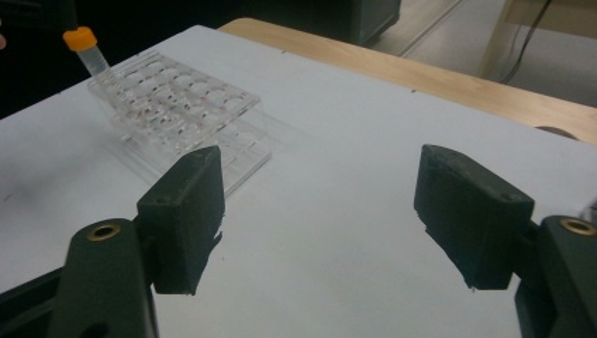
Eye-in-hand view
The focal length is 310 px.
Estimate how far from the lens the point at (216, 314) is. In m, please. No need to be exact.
0.21
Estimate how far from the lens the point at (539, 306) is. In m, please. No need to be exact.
0.06
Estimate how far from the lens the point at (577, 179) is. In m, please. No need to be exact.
0.26
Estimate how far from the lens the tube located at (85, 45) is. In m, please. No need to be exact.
0.25
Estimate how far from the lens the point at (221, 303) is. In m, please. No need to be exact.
0.21
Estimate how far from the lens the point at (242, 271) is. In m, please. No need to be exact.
0.23
